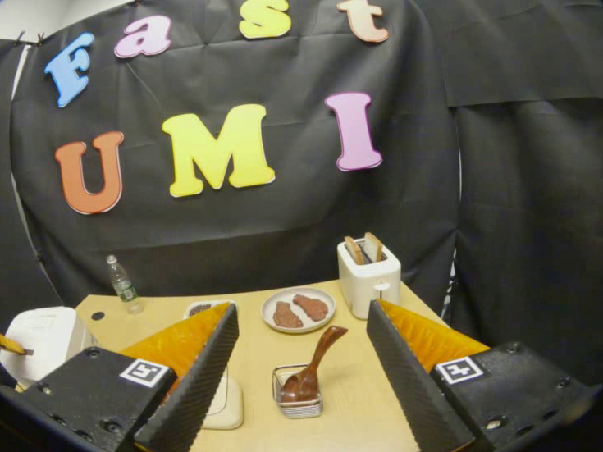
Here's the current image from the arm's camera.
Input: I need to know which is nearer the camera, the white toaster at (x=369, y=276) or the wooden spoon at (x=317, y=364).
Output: the wooden spoon
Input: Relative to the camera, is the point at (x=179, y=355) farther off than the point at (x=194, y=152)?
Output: no
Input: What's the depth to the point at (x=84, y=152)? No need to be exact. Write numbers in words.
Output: six hundred seventy-two millimetres
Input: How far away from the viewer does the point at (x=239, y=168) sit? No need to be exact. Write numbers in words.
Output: eight hundred thirty-five millimetres
